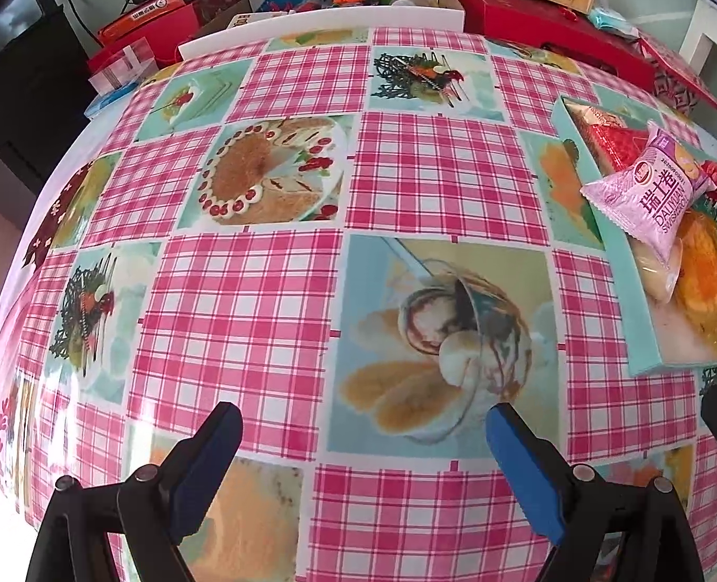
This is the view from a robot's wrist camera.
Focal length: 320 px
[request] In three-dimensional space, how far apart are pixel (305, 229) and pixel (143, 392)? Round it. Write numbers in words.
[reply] fourteen centimetres
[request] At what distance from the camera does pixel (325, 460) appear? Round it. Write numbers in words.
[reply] thirteen centimetres
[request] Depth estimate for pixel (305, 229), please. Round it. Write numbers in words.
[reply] nineteen centimetres
